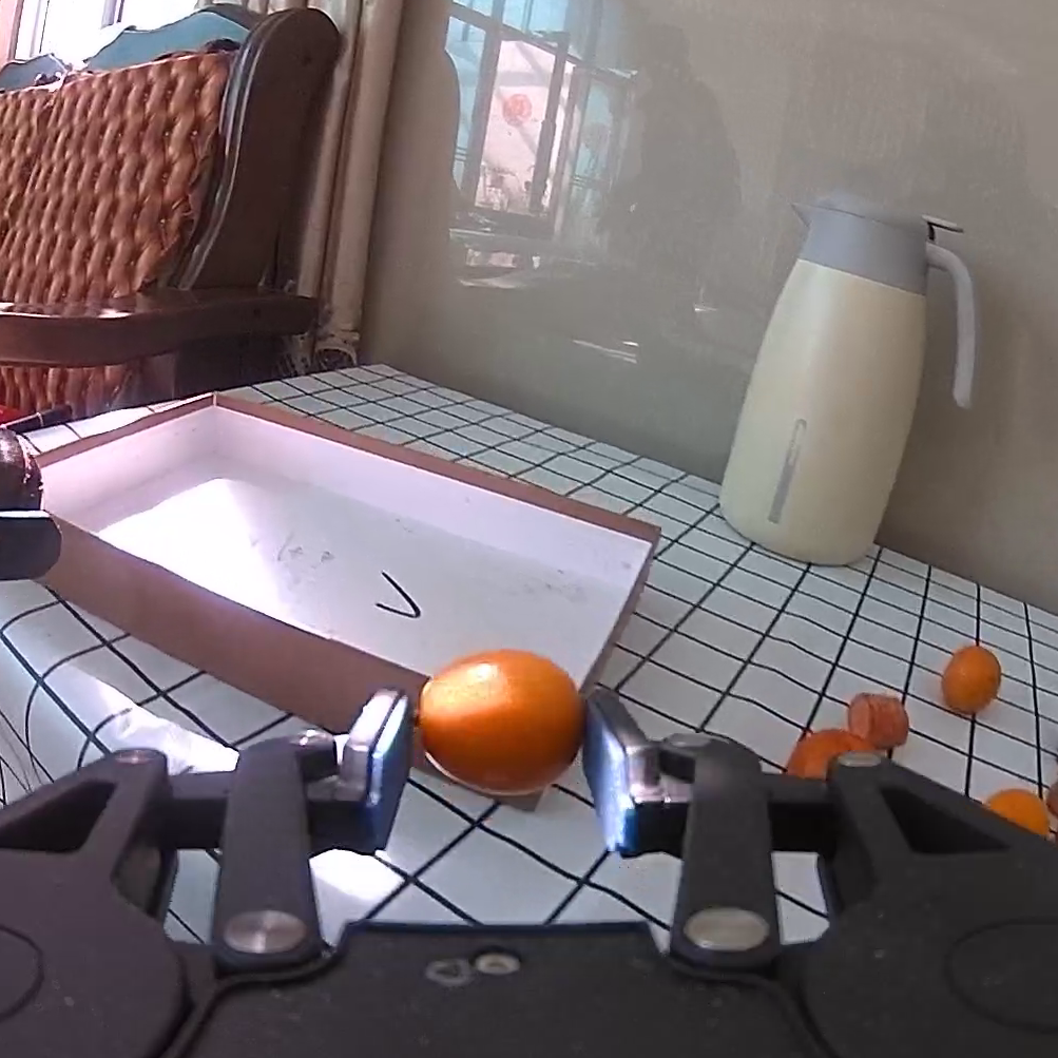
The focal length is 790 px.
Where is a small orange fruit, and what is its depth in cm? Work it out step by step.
Location: (497, 716)
Edges: (496, 651), (506, 795)
Size in the image = sqrt((506 - 496)**2 + (795 - 651)**2) = 144 px
Real size ~ 2.6 cm
Depth = focal length * real size / size in the image = 790 * 2.6 / 144 = 14.3 cm
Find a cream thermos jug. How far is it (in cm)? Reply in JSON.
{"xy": [831, 397], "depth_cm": 52.0}
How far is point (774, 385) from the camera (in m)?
0.55
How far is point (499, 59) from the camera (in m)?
0.74
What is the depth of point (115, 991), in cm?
4.5
